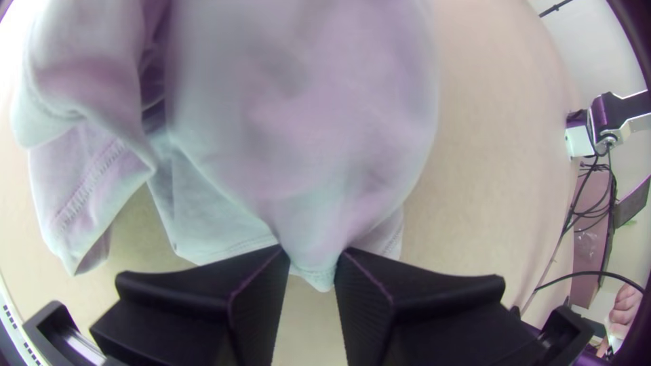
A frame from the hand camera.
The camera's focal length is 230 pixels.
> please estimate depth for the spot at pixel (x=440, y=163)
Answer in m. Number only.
0.155
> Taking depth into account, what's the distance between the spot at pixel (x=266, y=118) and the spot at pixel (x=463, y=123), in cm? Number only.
15.7
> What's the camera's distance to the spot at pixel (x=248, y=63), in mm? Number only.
127
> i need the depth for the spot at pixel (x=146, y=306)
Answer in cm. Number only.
3.7
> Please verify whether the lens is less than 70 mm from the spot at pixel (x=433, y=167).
No
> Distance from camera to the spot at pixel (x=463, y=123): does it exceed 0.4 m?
No
